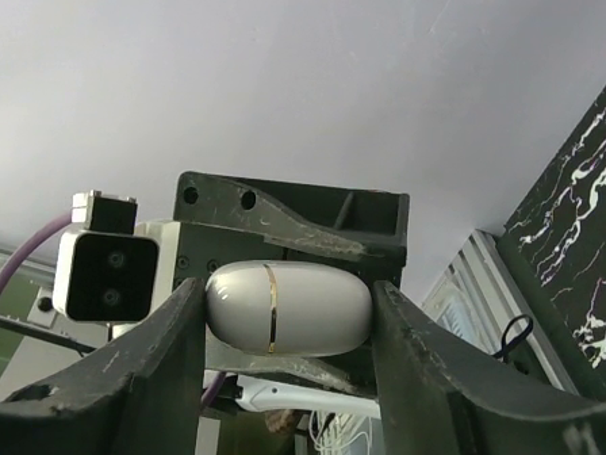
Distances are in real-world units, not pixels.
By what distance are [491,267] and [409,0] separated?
372 millimetres

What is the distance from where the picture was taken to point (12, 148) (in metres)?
0.713

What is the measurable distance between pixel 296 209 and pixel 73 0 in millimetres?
530

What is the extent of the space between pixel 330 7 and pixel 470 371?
61.1 centimetres

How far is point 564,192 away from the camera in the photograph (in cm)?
64.8

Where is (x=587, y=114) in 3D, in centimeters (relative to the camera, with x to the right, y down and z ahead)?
(35.2, -14.0, 65.0)

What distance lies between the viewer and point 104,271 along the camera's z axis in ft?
0.803

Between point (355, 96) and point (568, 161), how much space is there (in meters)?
0.279

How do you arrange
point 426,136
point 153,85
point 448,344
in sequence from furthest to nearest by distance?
point 426,136 → point 153,85 → point 448,344

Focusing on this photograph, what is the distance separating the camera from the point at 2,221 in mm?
779

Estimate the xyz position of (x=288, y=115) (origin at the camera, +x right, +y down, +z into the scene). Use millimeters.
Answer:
(-19, -148, 699)

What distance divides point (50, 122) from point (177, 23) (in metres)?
0.223

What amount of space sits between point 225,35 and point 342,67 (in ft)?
0.492

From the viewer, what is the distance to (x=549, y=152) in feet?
2.301

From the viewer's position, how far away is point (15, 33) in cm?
62.6

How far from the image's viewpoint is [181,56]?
0.649 metres

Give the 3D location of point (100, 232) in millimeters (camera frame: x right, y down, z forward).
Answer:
(-96, 2, 249)

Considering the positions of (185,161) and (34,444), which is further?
(185,161)

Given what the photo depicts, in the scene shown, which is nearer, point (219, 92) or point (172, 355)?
point (172, 355)

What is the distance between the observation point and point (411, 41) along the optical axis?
2.119 ft

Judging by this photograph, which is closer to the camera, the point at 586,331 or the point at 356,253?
the point at 356,253

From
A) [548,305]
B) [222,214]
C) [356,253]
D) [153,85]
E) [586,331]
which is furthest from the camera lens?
[153,85]

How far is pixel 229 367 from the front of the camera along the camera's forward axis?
0.207m
